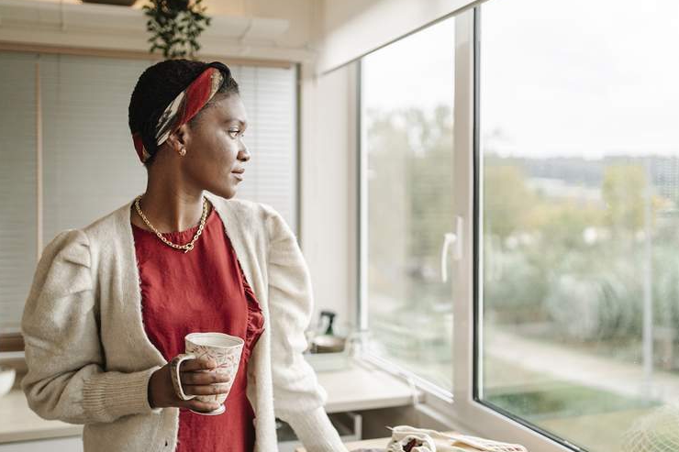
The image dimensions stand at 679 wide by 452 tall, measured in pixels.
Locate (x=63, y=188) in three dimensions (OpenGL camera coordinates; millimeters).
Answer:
(-1047, 143, -2622)

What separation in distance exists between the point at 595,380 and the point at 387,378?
76 cm

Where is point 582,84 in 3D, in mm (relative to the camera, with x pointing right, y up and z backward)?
(818, 476, -2341)

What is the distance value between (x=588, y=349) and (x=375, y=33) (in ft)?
4.90

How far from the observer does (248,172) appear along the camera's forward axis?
2.86m

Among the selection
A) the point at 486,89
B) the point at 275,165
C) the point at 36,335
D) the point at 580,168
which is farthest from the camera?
the point at 275,165

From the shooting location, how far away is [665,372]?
178 cm

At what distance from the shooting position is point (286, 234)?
1.34 metres

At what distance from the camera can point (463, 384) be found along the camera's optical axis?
6.97ft

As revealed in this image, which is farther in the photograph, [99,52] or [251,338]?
[99,52]

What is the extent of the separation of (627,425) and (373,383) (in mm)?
929

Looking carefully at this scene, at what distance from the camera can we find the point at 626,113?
2.01m

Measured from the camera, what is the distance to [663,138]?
5.52ft

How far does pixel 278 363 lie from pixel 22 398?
136 cm

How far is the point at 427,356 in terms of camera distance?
2.62 metres

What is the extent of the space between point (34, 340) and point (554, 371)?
2334 mm

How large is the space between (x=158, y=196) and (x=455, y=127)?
116 cm

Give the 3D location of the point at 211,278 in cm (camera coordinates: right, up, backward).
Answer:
(-23, -9, -124)

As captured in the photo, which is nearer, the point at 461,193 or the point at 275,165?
the point at 461,193

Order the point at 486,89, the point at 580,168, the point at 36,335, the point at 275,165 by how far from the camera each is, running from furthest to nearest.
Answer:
the point at 275,165 > the point at 580,168 > the point at 486,89 > the point at 36,335

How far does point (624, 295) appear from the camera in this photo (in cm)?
266

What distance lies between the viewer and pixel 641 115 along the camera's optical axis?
1.88 metres

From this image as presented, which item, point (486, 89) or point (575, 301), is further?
point (575, 301)
